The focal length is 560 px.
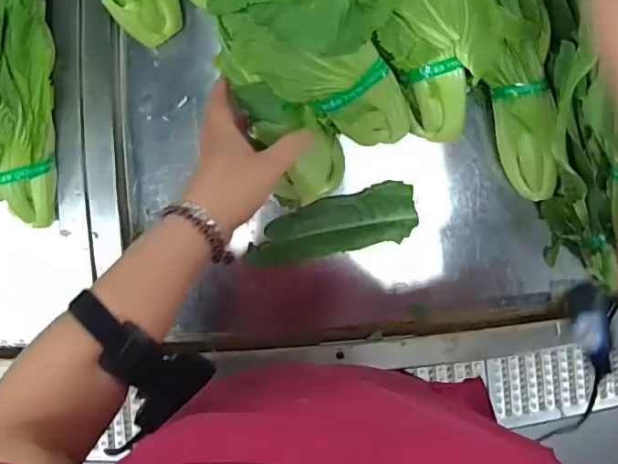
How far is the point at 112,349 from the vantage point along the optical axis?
35.1 centimetres

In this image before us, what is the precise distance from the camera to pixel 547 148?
47.7cm

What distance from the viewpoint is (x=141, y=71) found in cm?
52.7

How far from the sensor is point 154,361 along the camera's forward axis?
370 millimetres

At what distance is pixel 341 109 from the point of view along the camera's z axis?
0.44 metres

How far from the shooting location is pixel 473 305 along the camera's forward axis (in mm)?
563

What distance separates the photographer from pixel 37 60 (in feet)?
1.39

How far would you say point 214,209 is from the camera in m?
0.39

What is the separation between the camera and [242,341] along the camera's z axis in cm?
54.7
